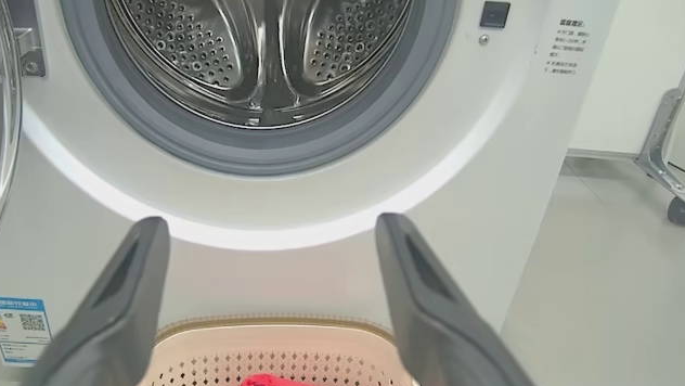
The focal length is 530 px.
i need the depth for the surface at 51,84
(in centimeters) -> about 40.3 cm
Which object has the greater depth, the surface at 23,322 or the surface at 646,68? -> the surface at 646,68
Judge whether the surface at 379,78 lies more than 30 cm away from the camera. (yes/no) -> yes
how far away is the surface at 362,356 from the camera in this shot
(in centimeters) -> about 51.2 cm
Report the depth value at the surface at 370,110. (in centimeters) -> about 45.8 cm
